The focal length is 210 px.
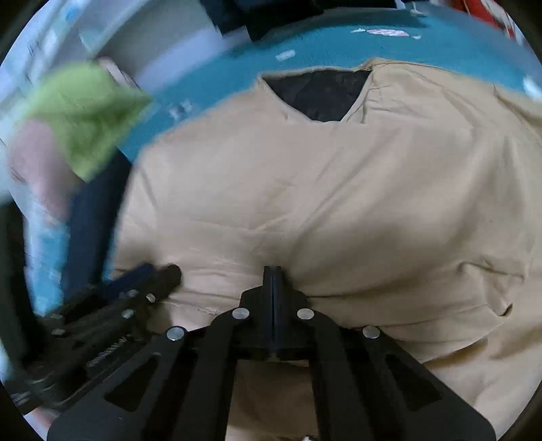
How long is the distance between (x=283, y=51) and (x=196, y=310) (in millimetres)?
549

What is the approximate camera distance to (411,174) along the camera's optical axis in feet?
0.349

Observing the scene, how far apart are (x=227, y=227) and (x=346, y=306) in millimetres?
95

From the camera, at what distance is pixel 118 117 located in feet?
1.706

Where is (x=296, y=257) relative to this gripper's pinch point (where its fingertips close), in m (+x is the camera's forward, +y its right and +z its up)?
(-0.007, 0.014, 0.015)

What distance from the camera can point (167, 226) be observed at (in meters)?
0.169

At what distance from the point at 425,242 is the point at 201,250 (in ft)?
0.498

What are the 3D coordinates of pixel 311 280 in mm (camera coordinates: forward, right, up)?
(117, 24, -35)

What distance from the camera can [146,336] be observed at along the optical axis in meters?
0.095

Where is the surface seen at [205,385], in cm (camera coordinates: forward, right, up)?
(4.4, -1.9, -4.7)

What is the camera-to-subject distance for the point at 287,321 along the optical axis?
78 mm

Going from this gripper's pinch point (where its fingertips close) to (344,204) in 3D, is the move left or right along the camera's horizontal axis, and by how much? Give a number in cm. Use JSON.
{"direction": "right", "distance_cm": 4.2}

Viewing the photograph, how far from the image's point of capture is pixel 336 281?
111 mm

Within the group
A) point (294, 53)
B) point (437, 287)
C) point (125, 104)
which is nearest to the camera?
point (437, 287)

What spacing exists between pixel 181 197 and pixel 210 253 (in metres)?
0.058

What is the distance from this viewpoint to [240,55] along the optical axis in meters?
0.516

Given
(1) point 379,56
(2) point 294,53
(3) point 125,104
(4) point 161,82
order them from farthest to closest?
1. (4) point 161,82
2. (3) point 125,104
3. (2) point 294,53
4. (1) point 379,56

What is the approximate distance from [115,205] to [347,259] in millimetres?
351

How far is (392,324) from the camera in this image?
9.2 centimetres

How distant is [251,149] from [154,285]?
5.03 inches

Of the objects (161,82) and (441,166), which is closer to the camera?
(441,166)

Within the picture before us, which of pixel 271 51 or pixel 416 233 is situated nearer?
pixel 416 233

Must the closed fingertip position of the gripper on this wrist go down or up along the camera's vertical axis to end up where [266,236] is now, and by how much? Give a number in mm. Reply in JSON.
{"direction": "up", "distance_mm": 26}

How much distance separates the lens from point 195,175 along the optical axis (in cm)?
16.7

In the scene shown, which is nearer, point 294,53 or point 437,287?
point 437,287

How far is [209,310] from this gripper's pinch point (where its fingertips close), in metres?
0.052

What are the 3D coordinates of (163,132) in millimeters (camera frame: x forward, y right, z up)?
(415, -254, 209)
